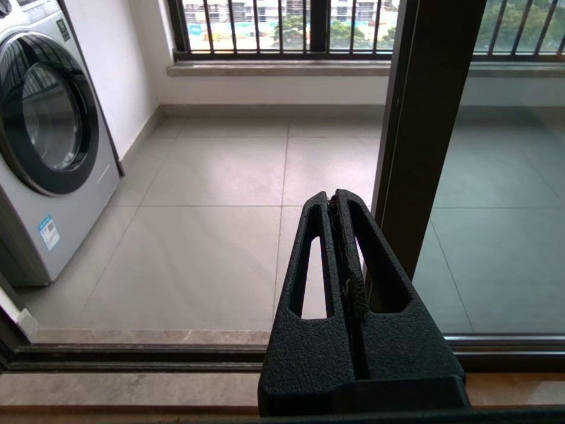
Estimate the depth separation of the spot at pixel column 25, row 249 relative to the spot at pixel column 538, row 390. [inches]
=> about 9.2 inches
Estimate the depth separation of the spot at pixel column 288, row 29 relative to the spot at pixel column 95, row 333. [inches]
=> about 34.6 inches
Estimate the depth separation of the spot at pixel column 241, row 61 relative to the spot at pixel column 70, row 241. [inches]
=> about 30.1 inches
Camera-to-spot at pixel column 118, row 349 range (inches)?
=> about 42.7 inches
